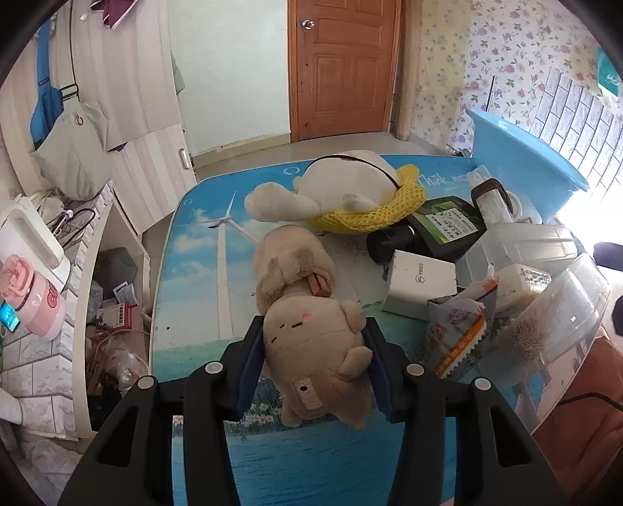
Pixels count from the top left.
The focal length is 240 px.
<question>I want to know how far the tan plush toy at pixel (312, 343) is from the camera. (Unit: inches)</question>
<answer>3.5 inches</answer>
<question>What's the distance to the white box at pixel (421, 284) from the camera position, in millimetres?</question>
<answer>132 millimetres</answer>
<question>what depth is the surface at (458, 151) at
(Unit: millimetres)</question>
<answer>1334 millimetres</answer>
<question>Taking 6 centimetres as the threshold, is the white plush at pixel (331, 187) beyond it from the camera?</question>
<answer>Yep</answer>
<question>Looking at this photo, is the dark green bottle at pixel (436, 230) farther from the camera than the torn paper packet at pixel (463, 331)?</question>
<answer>Yep</answer>
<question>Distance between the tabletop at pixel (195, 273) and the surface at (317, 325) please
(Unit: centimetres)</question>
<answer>12.3 centimetres</answer>
